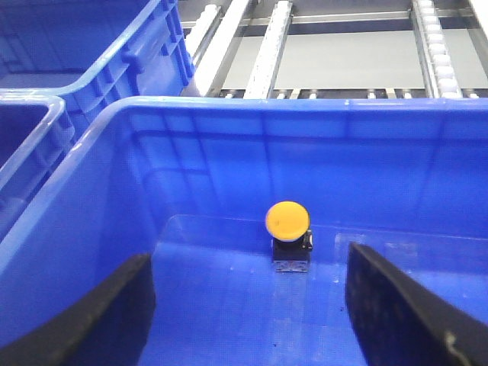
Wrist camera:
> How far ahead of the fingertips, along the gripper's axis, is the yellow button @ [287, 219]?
Roughly 7.7 inches ahead of the tips.
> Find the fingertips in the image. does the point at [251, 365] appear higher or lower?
The point at [251, 365] is lower in the image.
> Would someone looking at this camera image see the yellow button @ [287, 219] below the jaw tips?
No.
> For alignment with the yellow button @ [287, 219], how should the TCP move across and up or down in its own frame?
Move the gripper 1.4 inches to the right and 3.2 inches down.
